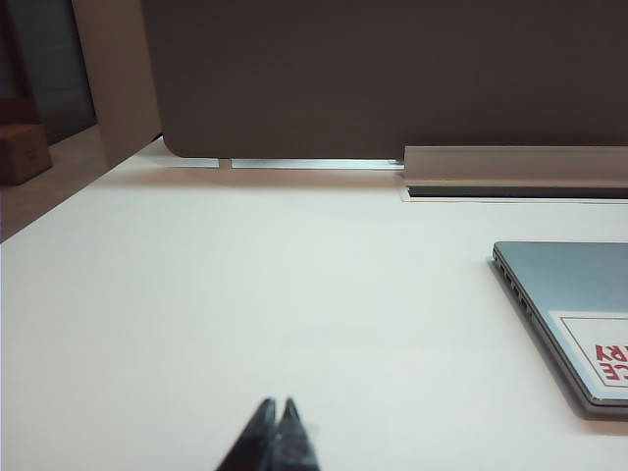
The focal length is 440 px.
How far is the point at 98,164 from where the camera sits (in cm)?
293.8

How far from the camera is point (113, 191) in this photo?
71.1 cm

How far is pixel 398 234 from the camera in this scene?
0.562 meters

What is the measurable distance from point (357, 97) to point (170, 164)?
0.375 m

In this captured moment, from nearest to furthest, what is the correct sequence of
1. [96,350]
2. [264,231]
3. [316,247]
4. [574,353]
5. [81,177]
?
1. [574,353]
2. [96,350]
3. [316,247]
4. [264,231]
5. [81,177]

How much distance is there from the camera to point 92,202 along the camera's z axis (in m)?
0.671

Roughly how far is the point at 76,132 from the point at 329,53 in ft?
11.927

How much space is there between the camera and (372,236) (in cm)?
55.4

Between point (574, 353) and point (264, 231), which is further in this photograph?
point (264, 231)

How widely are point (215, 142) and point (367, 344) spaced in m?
0.542

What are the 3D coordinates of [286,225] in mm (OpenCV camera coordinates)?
(-48, -15, 591)

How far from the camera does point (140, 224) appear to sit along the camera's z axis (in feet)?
1.958

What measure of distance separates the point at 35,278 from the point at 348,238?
1.141 feet

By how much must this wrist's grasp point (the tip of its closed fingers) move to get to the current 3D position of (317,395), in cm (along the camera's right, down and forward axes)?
(0.6, 7.7, 22.7)

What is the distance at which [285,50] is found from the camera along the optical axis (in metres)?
0.705

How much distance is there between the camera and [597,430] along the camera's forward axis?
291 mm

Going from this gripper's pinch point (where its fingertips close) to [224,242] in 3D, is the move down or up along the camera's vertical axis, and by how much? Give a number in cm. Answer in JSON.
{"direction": "up", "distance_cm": 3.0}

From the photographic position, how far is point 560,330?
0.352 meters

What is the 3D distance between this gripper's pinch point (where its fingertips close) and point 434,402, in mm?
249

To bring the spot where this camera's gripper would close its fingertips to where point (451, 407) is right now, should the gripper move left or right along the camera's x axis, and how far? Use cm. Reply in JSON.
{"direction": "right", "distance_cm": 9.9}

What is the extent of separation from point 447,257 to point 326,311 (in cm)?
17.2

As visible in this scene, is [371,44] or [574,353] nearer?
[574,353]

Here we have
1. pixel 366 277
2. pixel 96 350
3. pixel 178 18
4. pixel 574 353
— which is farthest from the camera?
pixel 178 18

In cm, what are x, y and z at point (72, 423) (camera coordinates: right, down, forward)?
(-17.0, 12.7, 30.3)

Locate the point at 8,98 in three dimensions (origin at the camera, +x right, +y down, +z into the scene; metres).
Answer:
(-2.073, -0.912, 2.942)

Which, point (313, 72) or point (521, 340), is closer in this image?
point (521, 340)

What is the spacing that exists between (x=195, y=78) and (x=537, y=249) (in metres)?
0.578
